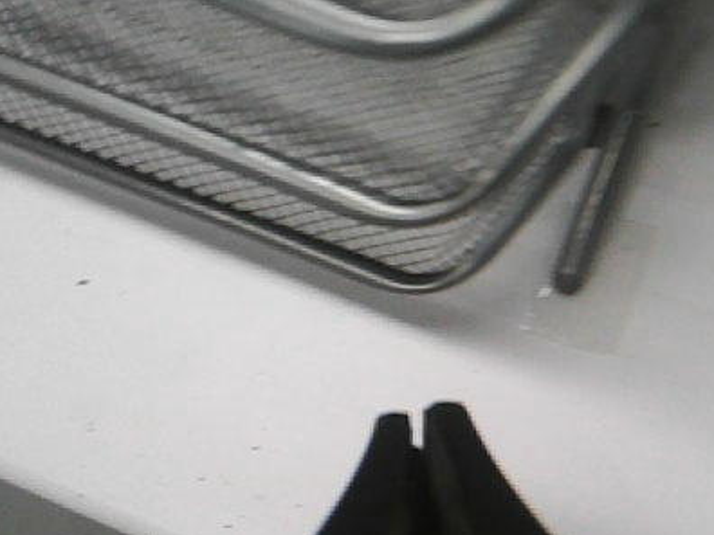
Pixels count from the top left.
Along the viewing direction, how far away is the spot at pixel 691,465? I need it in millimetres. Return JSON.
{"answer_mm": 252}
Could you work out the distance between the spot at pixel 527,62 and the spot at pixel 458,337? I need it in millimetres. Return JSON.
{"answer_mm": 123}
does the camera sit more than 120 millimetres from the spot at pixel 258,92
Return JSON.
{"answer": true}
Is the separation between the spot at pixel 458,337 and the camera under 200 millimetres? Return JSON.
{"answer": false}
How much further from the lens than the spot at pixel 482,119 is the spot at pixel 183,330? I need it in millimetres. Return JSON.
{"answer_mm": 40}
